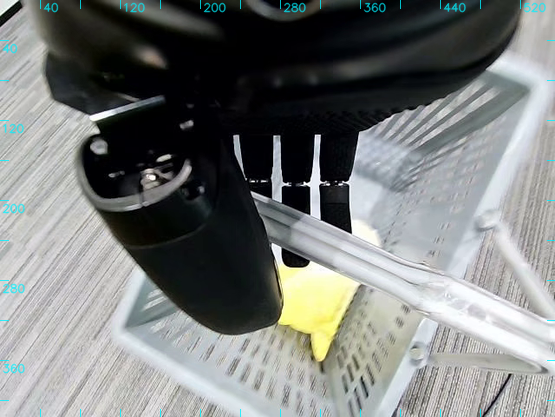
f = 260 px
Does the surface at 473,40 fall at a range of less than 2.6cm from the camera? Nope.
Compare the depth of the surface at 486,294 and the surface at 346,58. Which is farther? surface at 486,294
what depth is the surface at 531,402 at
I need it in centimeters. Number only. 46
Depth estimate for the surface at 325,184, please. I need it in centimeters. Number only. 13
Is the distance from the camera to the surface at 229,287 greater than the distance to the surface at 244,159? Nope.
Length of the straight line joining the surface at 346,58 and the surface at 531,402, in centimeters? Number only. 71
